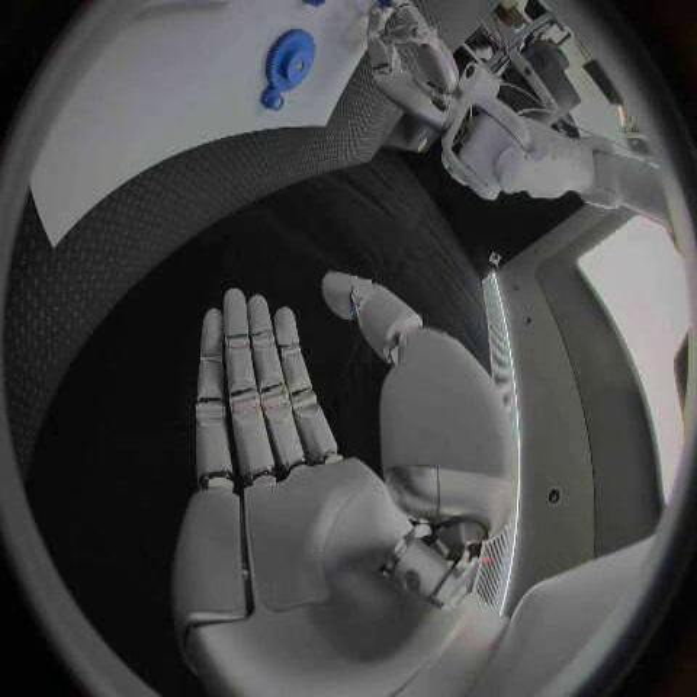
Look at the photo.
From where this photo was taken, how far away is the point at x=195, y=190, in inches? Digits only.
6.5
